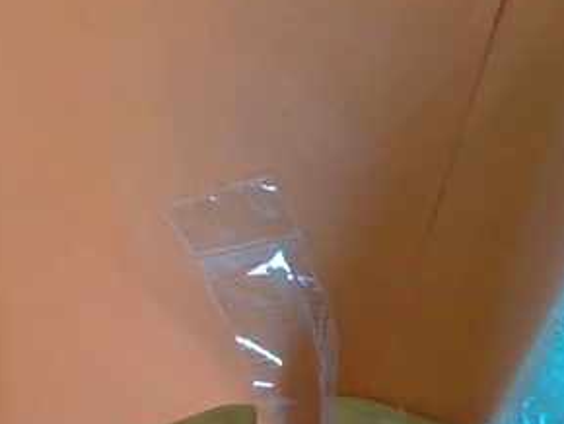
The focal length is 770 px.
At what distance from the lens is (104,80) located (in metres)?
0.095

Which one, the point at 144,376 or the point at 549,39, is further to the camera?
the point at 144,376

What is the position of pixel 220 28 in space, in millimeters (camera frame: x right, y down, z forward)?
(-7, -21, 85)

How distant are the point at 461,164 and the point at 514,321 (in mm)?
20

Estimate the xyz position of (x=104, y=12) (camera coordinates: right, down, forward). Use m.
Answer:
(-0.021, -0.024, 0.091)

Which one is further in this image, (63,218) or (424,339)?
(63,218)

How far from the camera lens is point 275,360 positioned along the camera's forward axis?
0.318 ft

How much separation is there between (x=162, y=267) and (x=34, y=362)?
3.7 centimetres

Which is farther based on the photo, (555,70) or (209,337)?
(209,337)

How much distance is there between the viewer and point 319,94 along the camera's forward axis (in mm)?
82

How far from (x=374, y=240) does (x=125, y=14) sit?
0.130 feet

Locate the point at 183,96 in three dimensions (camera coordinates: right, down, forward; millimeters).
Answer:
(-12, -14, 91)

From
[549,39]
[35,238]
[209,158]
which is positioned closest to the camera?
[549,39]

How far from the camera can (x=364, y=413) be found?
3.46 inches

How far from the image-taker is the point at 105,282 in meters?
0.109

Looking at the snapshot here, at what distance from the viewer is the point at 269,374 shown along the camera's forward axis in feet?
0.323

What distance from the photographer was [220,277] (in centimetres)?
9.7

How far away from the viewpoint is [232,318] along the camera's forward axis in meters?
0.098

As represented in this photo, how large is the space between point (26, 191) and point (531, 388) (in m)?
0.108

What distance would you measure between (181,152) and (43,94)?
0.022m

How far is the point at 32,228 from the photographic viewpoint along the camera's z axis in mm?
111

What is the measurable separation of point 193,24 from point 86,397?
0.065m

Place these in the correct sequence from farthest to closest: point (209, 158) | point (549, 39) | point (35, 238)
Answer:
1. point (35, 238)
2. point (209, 158)
3. point (549, 39)
